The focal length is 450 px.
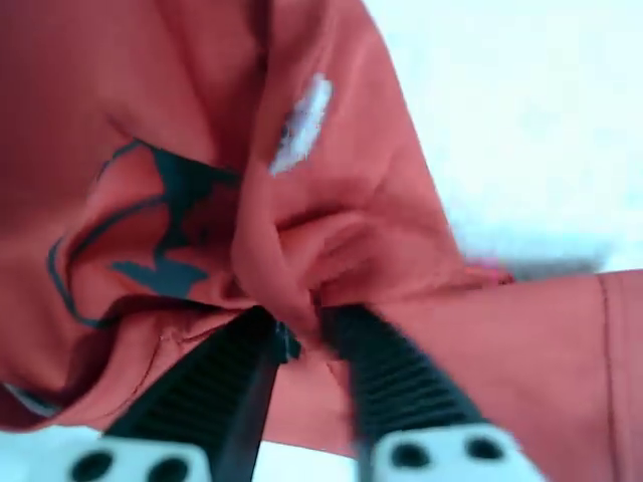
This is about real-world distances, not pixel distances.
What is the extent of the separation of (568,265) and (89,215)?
0.503 ft

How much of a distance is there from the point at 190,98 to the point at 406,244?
7.1 centimetres

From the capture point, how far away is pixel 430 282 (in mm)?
136

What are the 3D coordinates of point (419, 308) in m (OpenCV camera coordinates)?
(0.030, 0.021, 0.138)

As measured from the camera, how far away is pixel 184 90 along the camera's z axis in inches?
4.62

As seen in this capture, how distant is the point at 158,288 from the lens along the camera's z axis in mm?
138

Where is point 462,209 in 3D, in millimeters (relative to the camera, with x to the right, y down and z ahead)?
(44, -9, 141)

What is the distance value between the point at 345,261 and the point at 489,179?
0.05 m

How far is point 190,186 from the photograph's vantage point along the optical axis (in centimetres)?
13.2

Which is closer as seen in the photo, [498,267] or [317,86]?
[317,86]

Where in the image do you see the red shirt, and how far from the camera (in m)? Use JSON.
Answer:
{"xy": [332, 221], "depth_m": 0.126}

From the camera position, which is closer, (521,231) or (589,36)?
(589,36)

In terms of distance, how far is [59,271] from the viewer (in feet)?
0.46

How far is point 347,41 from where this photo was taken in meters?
0.11

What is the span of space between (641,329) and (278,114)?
130mm

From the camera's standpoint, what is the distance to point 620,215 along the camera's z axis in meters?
0.14

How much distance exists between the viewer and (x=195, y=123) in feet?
0.40

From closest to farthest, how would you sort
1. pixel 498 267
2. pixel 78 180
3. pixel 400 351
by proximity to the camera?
1. pixel 400 351
2. pixel 78 180
3. pixel 498 267
